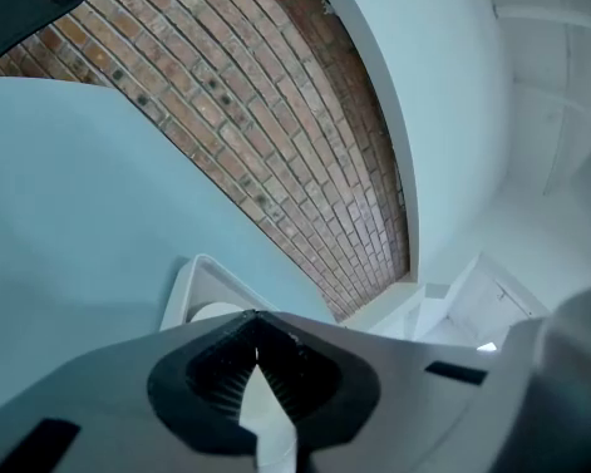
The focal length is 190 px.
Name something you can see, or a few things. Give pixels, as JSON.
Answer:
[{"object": "plate", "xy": [208, 311]}]

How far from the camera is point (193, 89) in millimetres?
420

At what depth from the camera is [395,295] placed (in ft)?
5.97

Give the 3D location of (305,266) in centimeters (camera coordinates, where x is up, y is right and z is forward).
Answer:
(-17.5, 6.0, 111.2)

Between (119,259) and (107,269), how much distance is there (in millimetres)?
21

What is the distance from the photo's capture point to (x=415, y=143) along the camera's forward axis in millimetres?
728

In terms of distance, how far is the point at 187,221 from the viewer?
0.31 m

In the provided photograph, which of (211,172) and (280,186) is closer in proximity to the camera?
(211,172)

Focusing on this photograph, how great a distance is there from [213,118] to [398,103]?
669 mm

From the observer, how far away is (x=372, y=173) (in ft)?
3.02

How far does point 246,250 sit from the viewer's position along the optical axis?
508 mm

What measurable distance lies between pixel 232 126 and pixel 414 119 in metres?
0.72

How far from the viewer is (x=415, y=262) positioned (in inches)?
59.86

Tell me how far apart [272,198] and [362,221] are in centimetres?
58.0

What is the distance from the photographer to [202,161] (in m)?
0.56

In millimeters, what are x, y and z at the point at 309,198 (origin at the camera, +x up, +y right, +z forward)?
(167, 64, 842)

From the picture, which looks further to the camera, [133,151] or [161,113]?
[161,113]

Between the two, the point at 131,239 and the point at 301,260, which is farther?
the point at 301,260
